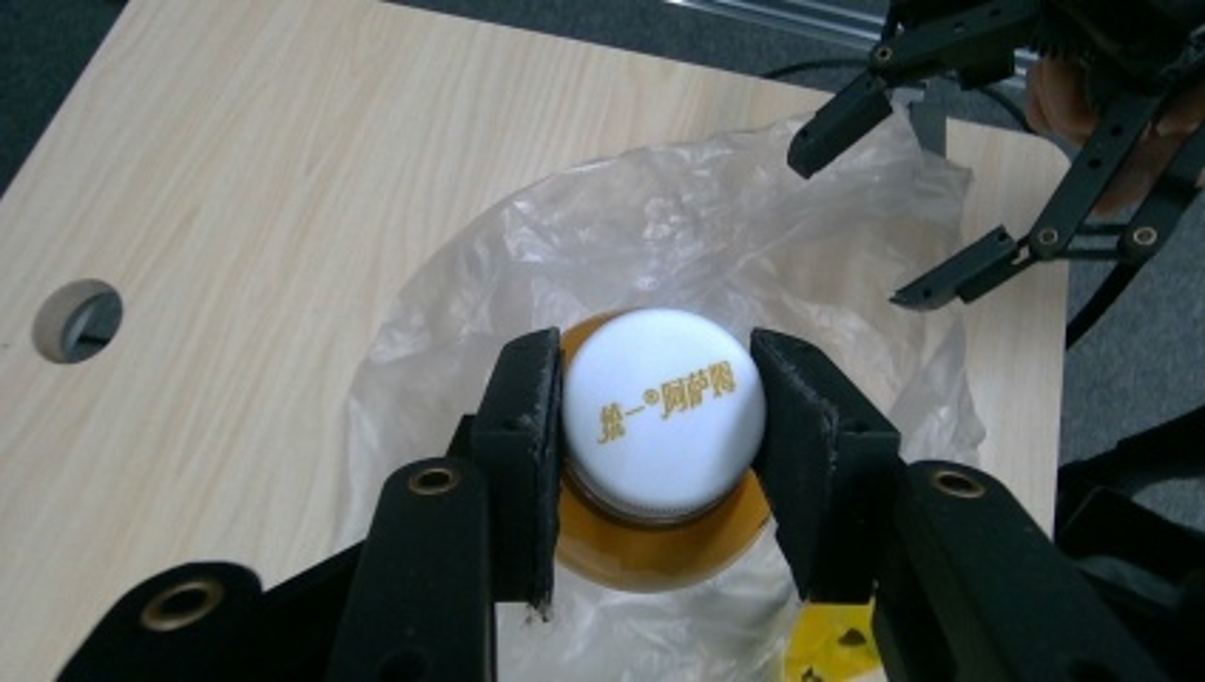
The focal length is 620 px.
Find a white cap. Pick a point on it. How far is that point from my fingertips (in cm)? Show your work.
Where the fingertips would meet: at (658, 376), depth ≈ 11.2 cm
White cap: at (663, 416), depth ≈ 9.0 cm
Ahead = object depth − fingertip depth = 9.0 − 11.2 = -2.2 cm
Right of the fingertips ≈ -0.1 cm
Down from the fingertips ≈ 0.5 cm
Distance = √(ahead² + right² + down²) = √((-2.2)² + (-0.1)² + 0.5²) = 2.3 cm
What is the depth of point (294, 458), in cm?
31.0
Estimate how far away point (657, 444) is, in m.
0.089
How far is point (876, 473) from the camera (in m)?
0.073
